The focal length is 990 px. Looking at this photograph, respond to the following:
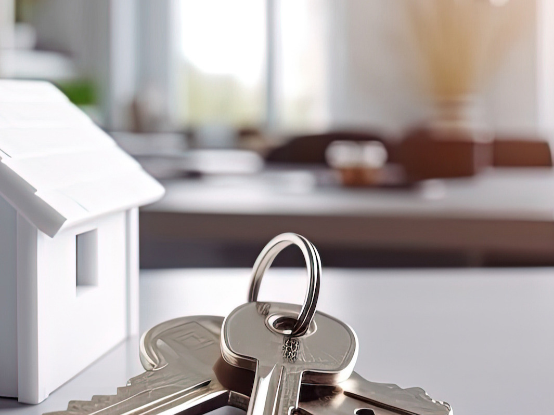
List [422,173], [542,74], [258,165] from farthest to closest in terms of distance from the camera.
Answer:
[542,74], [258,165], [422,173]

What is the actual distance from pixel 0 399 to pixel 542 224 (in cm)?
133

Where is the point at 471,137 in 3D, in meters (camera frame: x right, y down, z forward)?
(0.49, -0.18, 2.52)

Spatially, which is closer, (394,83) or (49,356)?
(49,356)

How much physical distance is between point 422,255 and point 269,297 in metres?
1.46

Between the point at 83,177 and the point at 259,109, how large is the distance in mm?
6128

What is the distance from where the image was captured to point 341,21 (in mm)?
6260

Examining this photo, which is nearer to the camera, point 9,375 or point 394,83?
point 9,375

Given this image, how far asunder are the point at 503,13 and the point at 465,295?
209 inches

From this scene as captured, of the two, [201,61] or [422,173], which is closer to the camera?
[422,173]

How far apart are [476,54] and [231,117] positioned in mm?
1726

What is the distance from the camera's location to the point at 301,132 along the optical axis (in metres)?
6.00

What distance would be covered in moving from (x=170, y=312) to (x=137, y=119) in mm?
5480

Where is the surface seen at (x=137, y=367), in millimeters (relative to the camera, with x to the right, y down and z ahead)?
(-77, 89, 539)

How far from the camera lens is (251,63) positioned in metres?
6.59

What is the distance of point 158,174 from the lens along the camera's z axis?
256 cm

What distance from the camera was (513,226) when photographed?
1682mm

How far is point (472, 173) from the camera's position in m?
2.50

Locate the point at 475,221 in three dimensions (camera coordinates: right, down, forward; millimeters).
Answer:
(337, 24, 1691)

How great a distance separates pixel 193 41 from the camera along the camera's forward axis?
21.9 feet

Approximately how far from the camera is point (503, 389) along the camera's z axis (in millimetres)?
526

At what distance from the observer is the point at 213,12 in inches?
260

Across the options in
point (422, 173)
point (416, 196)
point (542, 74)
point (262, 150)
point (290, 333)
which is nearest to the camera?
point (290, 333)
